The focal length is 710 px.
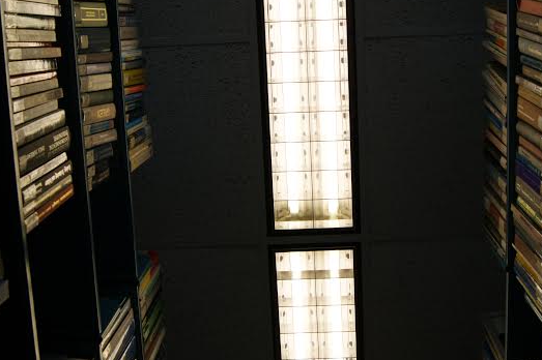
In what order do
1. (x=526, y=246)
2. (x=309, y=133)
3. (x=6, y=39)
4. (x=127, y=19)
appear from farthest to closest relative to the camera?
(x=309, y=133) → (x=127, y=19) → (x=526, y=246) → (x=6, y=39)

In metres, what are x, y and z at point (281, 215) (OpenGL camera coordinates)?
(0.05, -0.16, -3.14)

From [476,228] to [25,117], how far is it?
206cm

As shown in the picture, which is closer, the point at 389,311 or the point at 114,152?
the point at 114,152

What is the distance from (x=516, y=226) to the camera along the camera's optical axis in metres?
2.23

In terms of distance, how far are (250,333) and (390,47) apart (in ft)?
4.59

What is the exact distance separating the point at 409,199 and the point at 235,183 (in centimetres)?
74

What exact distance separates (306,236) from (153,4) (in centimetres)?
117

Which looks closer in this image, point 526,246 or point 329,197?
point 526,246

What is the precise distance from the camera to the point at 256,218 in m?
3.09

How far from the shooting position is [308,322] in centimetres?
325

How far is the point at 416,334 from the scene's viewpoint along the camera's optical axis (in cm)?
317

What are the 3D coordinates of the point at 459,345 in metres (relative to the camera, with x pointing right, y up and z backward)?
(0.83, -0.73, -3.18)

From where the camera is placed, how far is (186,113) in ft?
9.80

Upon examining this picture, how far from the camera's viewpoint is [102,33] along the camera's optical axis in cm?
213

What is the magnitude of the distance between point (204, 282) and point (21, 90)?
1771 mm

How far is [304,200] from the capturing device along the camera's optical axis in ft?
10.2

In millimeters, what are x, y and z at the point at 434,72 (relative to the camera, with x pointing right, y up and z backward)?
(670, 438, -2874)

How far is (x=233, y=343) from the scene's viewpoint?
10.6 feet

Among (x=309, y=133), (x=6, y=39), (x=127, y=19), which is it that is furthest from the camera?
(x=309, y=133)

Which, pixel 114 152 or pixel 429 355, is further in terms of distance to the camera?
pixel 429 355

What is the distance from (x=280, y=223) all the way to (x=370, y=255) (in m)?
0.41

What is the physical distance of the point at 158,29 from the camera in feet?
9.54
